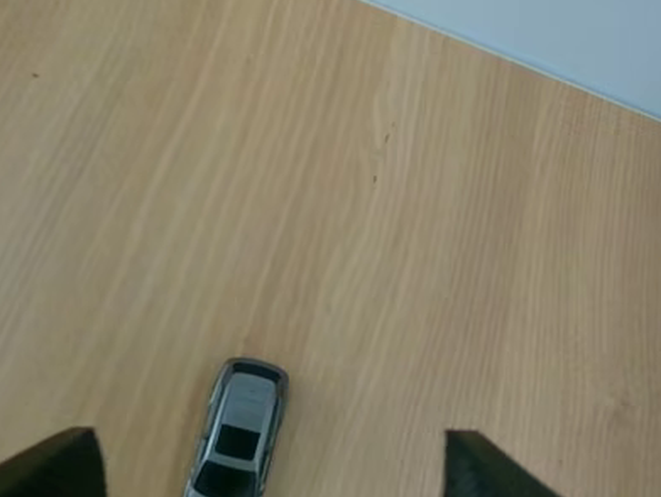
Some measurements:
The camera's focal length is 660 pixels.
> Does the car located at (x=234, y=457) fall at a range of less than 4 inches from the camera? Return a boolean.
false
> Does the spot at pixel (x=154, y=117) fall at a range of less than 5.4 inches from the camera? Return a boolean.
false
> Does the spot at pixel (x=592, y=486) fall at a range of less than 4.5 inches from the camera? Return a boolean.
false
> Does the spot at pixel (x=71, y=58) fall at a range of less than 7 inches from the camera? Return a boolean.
false
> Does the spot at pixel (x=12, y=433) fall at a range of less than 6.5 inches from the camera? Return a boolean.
false
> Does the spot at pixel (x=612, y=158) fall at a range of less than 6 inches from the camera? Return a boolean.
false
